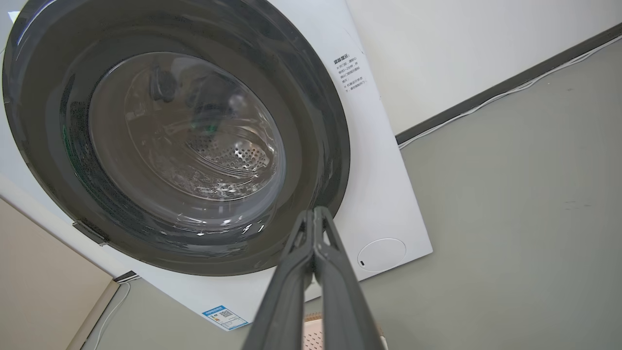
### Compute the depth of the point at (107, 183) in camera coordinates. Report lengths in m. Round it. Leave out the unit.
0.40

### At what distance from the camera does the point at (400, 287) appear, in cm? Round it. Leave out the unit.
52

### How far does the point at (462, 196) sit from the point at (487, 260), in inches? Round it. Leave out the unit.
7

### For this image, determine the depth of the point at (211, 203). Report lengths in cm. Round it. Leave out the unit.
46

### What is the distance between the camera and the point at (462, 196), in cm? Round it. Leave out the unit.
61

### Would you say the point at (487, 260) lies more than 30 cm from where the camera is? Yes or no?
Yes.

